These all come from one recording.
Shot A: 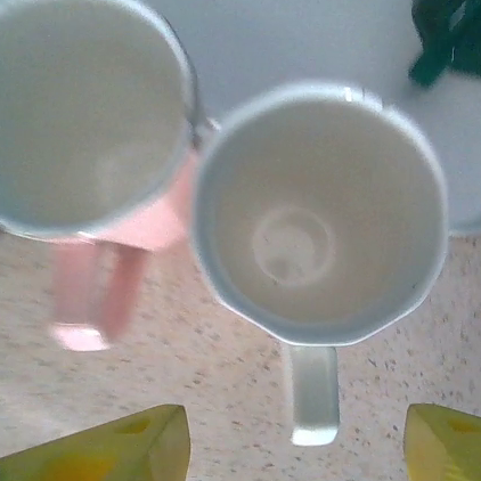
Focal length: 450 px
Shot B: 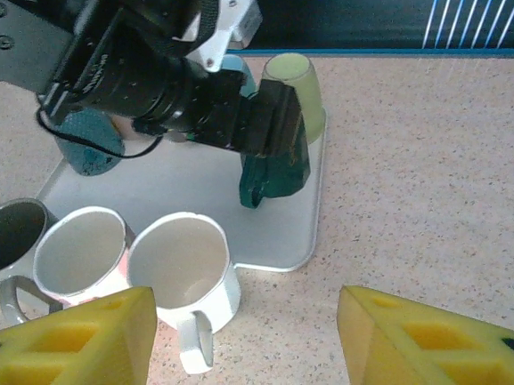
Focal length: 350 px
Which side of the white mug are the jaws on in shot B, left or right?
right
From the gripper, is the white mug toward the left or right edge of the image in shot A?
right
